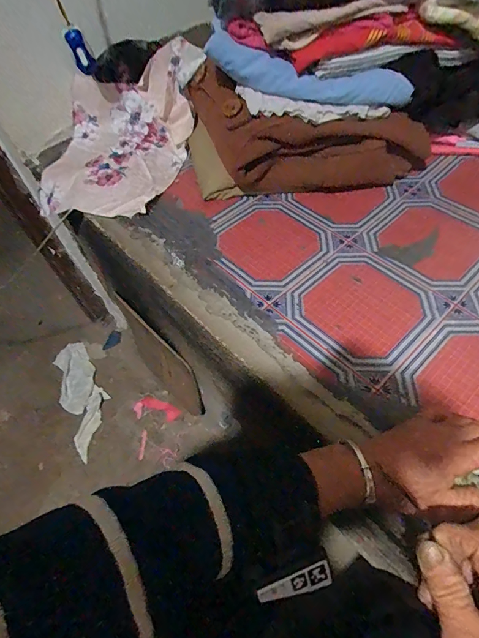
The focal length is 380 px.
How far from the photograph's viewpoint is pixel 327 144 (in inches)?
22.52

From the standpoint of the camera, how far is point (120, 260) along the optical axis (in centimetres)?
58.1

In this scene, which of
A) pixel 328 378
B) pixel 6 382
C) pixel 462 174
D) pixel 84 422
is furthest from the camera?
pixel 6 382

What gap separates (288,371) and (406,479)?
0.16m

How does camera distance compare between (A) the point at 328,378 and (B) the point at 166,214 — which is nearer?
(A) the point at 328,378

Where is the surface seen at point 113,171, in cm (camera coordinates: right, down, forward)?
(-21.6, -25.1, 64.8)

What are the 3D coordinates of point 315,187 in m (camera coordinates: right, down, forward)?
(0.126, -0.217, 0.626)

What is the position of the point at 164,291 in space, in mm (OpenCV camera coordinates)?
(-103, -37, 520)

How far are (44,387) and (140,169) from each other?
77.8 cm

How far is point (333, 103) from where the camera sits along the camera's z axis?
0.54m

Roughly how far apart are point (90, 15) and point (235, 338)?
61.4 cm

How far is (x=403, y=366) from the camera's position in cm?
43.0

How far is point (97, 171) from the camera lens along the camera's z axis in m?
0.65

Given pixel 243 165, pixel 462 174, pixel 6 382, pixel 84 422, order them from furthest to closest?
1. pixel 6 382
2. pixel 84 422
3. pixel 462 174
4. pixel 243 165

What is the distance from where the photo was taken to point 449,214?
583 millimetres

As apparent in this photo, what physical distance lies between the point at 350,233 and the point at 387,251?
0.06m

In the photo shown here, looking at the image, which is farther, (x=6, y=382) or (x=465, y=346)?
(x=6, y=382)

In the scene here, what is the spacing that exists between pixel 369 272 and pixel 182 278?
0.26 meters

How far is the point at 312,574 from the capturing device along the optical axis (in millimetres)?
308

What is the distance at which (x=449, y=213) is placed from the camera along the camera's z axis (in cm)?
58.3

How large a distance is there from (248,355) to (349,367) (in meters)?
0.12

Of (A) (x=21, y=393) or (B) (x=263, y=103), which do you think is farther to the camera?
(A) (x=21, y=393)

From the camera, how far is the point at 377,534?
452 millimetres
